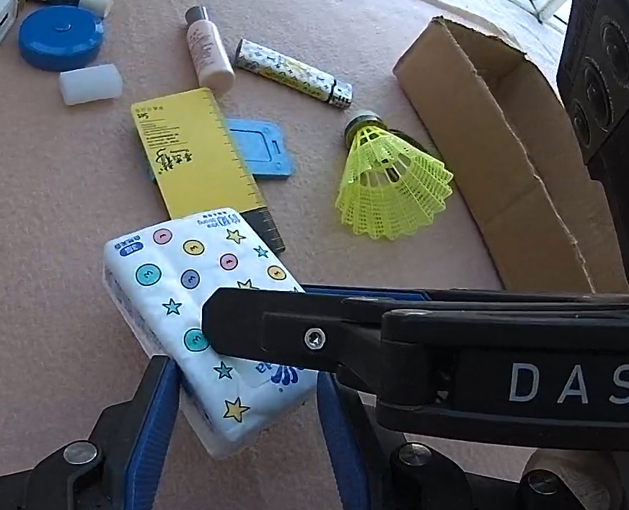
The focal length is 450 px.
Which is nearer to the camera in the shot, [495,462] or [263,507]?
[263,507]

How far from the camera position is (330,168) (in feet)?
0.841

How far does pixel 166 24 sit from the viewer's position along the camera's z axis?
247 millimetres

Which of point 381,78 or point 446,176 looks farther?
point 381,78

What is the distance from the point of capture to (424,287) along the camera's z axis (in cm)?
25.3

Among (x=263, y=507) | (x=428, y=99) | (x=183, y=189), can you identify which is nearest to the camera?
(x=263, y=507)

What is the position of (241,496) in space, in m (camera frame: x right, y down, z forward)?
(-0.026, 0.095, 0.155)

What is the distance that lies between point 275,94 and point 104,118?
0.360ft

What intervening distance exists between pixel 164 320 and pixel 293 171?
0.142 meters

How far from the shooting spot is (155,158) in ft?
0.622

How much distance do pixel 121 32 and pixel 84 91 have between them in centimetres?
6.8

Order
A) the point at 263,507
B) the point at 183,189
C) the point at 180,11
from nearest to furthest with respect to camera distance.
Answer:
the point at 263,507 → the point at 183,189 → the point at 180,11

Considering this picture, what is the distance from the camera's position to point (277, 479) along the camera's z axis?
165 mm

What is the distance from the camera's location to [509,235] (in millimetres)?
281

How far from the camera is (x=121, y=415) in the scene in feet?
0.282

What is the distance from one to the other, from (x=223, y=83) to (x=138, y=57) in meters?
0.054

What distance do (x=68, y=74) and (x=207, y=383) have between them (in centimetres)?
17.2

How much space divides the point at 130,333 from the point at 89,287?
0.025 m

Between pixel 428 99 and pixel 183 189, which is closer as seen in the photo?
pixel 183 189

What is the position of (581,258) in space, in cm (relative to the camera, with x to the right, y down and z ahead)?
(16.5, 0.3, 23.9)

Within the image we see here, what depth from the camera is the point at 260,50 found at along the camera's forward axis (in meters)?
0.260

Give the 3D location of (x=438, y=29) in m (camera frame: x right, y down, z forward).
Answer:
(0.098, -0.166, 0.293)

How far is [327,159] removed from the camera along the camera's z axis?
10.19 inches
